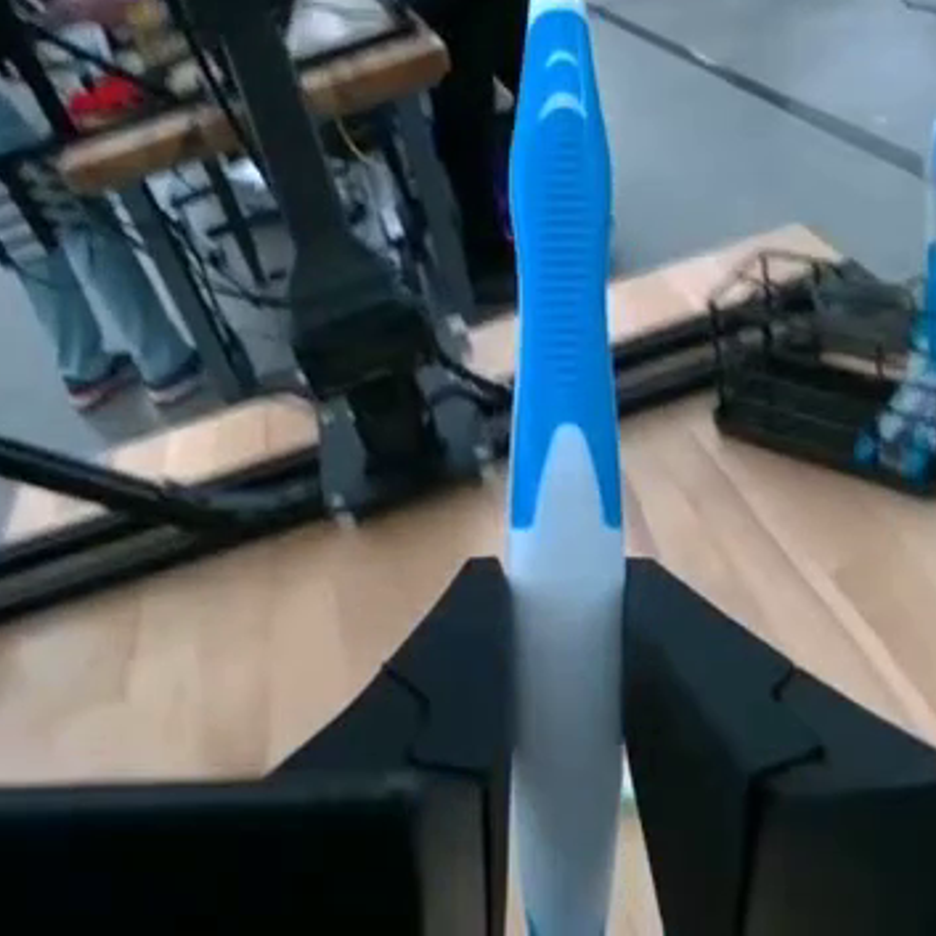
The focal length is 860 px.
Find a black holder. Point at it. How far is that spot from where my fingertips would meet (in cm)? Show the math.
Where the fingertips would meet: pixel (572, 598), depth ≈ 10.9 cm
Black holder: pixel (815, 335), depth ≈ 57.5 cm
Forward = object depth - fingertip depth = 57.5 - 10.9 = 46.6 cm
Right of the fingertips ≈ 20.7 cm
Down from the fingertips ≈ -9.6 cm
Total distance = √(forward² + right² + down²) = √(46.6² + 20.7² + (-9.6)²) = 51.9 cm
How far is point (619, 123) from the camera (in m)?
3.426
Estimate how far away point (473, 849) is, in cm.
5.5
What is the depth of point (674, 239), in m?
2.566
